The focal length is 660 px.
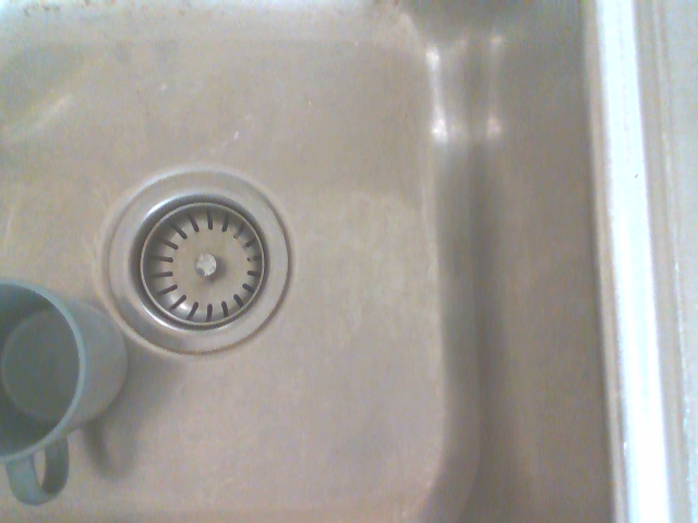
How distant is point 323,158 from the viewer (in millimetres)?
402

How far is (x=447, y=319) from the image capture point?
1.266ft

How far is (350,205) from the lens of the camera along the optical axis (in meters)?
0.40

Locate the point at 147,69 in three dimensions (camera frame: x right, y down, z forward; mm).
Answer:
(-125, -115, 410)

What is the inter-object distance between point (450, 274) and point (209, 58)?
19.8 centimetres

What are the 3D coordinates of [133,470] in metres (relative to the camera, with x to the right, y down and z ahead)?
(-0.126, 0.125, 0.388)

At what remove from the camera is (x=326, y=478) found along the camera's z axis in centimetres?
38.3

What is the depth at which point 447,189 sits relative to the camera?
1.283 ft

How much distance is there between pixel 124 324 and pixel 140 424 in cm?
6.0

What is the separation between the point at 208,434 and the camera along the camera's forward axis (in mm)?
387

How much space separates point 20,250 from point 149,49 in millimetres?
145

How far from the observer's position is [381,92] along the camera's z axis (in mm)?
402

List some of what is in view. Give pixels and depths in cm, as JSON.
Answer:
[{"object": "grey-green mug", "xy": [49, 381], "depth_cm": 39.2}, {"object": "round drain", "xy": [199, 263], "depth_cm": 40.8}]

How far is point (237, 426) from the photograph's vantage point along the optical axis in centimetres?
38.7

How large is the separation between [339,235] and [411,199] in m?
0.05
